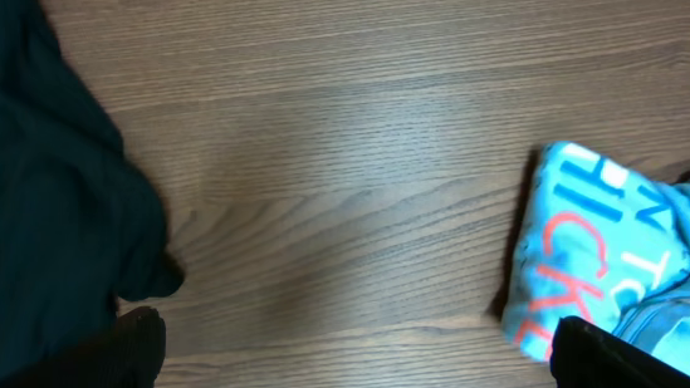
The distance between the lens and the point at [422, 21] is 35 cm.
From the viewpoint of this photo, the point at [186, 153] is 35 cm away.
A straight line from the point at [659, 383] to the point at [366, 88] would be 31 cm long.
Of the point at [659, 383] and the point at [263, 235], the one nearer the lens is the point at [659, 383].
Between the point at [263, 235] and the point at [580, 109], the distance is 30 cm.
